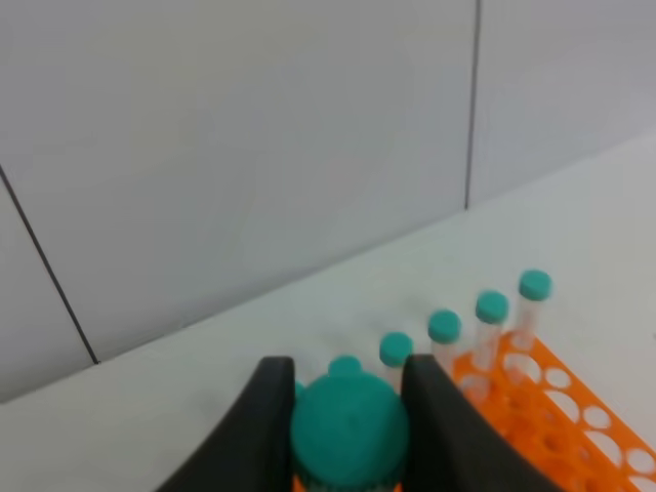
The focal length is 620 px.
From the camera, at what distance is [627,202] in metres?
0.654

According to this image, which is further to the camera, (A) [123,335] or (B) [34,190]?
(A) [123,335]

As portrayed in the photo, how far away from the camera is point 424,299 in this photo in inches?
22.23

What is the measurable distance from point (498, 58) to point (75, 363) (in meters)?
0.462

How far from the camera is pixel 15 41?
372 millimetres

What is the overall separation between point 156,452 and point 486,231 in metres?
0.371

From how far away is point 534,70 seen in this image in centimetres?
60.5

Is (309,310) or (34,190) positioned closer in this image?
(34,190)

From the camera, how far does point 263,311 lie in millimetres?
563

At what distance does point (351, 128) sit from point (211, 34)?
6.02 inches

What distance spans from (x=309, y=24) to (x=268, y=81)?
0.167 ft

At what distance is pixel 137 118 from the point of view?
0.437m

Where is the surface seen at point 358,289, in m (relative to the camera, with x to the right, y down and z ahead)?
(0.023, 0.037, 0.579)

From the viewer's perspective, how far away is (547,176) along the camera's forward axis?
693mm

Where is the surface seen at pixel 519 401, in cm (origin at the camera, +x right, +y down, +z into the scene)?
(13.0, 10.6, 44.0)

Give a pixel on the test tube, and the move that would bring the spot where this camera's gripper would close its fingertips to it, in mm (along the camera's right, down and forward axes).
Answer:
[350,424], offset (-1, 0, -18)

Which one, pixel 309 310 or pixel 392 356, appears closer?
pixel 392 356

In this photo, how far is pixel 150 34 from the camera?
1.333 ft
